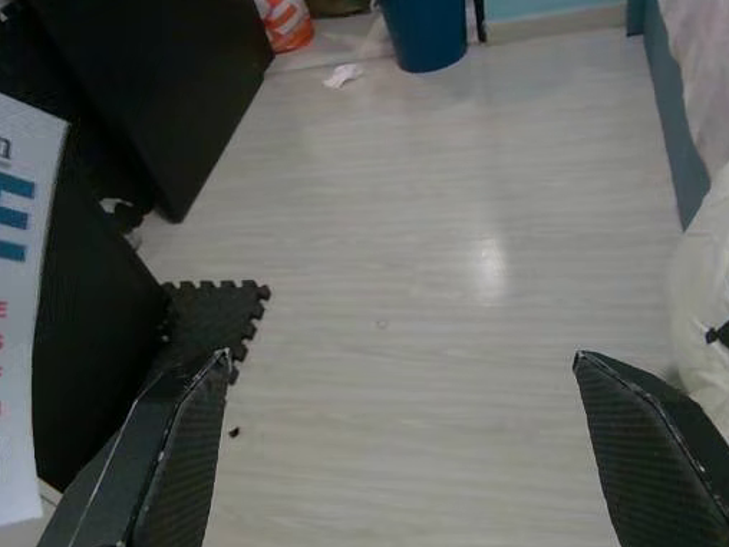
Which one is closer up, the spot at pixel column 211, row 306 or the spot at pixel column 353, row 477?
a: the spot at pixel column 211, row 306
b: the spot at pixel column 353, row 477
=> b
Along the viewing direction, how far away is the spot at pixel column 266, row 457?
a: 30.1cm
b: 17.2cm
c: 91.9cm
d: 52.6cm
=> c
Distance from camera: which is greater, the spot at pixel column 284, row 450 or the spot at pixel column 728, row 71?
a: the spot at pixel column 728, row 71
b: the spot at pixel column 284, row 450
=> b
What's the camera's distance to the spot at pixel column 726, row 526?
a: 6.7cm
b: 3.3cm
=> a
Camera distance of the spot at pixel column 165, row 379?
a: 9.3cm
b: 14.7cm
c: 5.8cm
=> a
